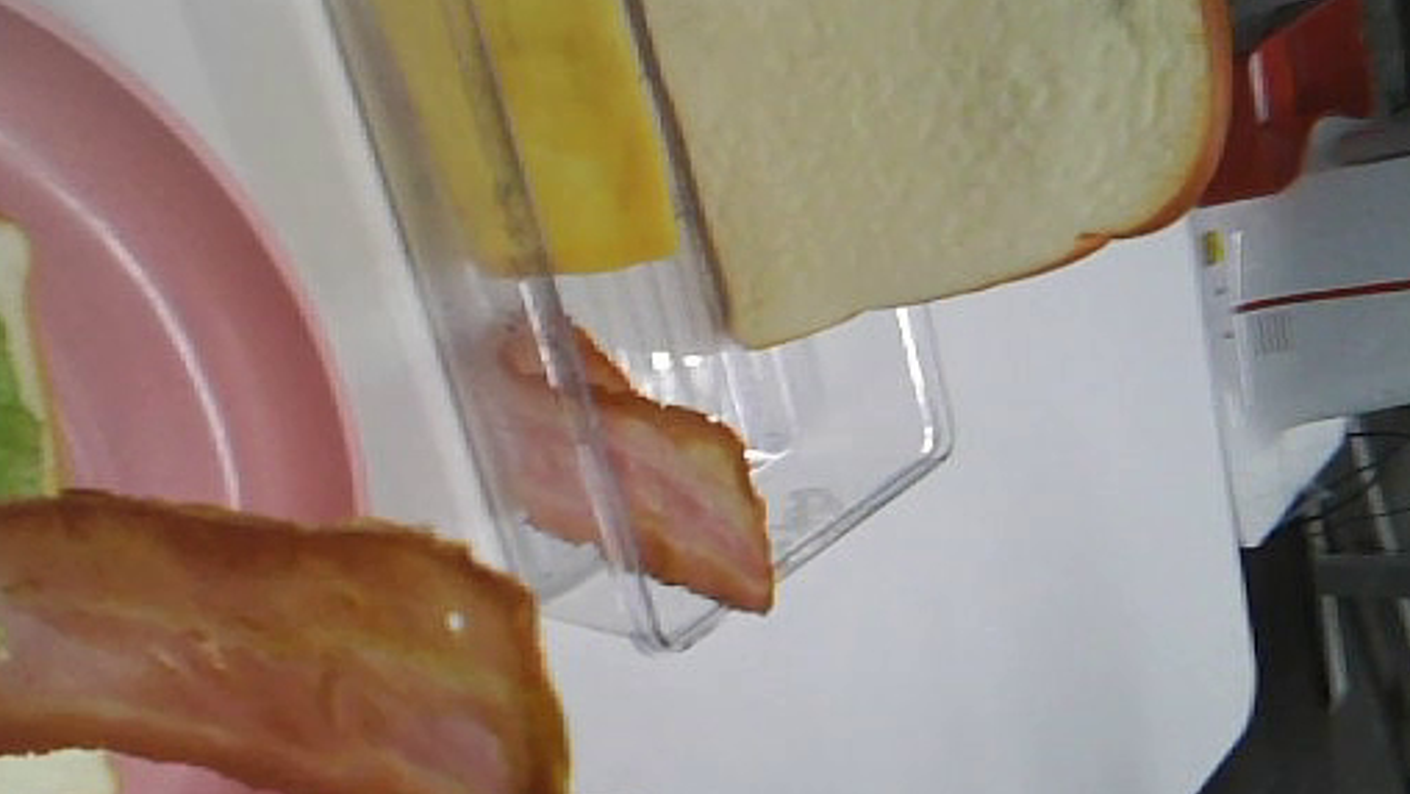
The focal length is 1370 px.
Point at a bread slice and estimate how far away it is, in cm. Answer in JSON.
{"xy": [920, 120], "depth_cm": 33.9}
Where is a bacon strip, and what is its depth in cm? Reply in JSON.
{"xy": [698, 514], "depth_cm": 28.3}
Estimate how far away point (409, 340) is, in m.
0.332
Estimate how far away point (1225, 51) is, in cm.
31.0
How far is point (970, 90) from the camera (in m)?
0.331
